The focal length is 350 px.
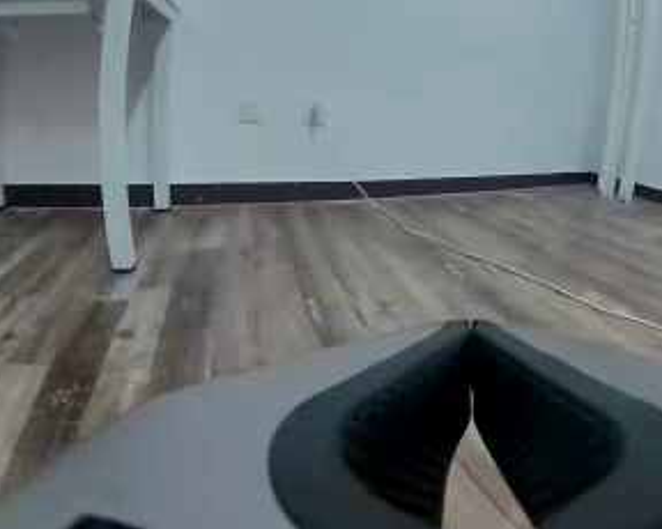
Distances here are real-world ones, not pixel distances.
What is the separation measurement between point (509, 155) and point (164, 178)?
5.464 feet

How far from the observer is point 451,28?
1289mm

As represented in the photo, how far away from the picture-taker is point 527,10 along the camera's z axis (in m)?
1.277

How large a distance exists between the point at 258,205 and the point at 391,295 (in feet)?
2.709

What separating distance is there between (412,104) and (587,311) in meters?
1.168

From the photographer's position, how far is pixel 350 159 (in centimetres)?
151.1

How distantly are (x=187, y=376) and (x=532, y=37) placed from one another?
201.3cm

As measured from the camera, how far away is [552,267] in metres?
0.912

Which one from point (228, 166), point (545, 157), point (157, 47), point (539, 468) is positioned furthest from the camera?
point (545, 157)

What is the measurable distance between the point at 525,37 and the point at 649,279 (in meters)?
1.421

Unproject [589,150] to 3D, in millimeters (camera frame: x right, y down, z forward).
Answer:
(1694, -681, 1783)

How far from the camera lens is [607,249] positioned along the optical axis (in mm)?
970

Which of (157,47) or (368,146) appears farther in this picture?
(368,146)

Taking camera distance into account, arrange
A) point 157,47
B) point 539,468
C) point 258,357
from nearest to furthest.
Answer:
1. point 539,468
2. point 258,357
3. point 157,47

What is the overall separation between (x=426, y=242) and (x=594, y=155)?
1.716m

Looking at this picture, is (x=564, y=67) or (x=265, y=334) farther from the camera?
(x=564, y=67)

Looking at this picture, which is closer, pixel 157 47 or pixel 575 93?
pixel 157 47

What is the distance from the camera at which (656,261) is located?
853 mm

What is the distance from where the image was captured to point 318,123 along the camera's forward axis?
55.52 inches

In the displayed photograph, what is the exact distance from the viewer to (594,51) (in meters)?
1.453

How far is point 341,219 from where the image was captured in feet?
4.395

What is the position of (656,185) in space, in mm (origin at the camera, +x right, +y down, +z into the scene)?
(1845, -337, 1395)

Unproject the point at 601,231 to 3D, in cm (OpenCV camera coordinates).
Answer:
(106.0, -7.0, 112.3)
